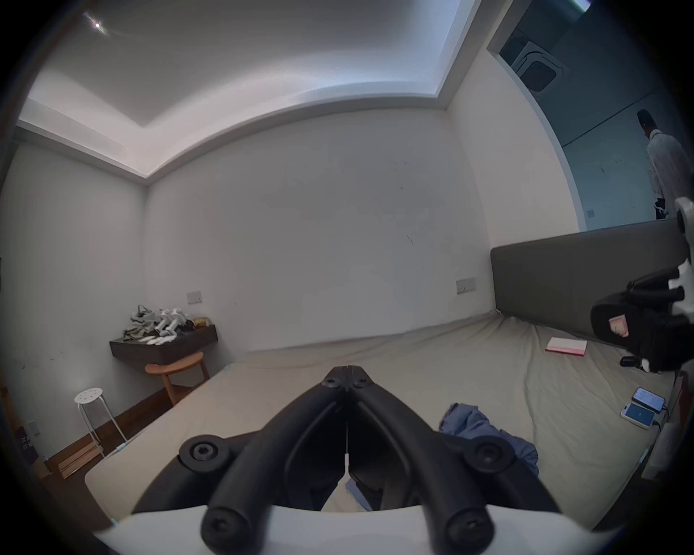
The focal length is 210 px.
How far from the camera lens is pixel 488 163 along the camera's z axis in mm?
1132

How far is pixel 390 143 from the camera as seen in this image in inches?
54.53

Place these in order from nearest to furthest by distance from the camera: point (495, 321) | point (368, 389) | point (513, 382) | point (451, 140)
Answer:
point (368, 389)
point (513, 382)
point (495, 321)
point (451, 140)

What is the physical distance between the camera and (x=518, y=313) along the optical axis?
106.8 cm

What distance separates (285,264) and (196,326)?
2.959ft

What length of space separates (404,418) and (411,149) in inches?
69.74

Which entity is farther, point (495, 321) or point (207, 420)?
point (495, 321)

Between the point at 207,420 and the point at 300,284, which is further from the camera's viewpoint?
the point at 300,284

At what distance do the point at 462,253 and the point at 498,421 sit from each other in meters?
1.241

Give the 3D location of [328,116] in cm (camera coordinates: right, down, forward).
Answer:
(-15.8, -138.6, 139.4)

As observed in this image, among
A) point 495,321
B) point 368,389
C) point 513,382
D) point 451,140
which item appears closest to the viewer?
point 368,389

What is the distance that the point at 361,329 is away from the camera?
1420 mm

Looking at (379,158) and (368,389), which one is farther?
(379,158)

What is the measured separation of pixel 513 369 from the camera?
23.58 inches

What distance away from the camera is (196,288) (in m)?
1.455

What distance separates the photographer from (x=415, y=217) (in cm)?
139.3

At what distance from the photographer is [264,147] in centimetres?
141.5

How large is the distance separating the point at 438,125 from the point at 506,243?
117.2cm

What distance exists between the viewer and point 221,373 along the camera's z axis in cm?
103.2

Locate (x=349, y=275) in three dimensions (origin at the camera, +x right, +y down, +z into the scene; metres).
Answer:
(0.017, -0.017, 1.416)

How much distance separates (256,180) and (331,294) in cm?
109.3

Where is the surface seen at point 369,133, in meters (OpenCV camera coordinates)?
(0.177, -1.171, 1.388)

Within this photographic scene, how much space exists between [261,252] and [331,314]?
689mm
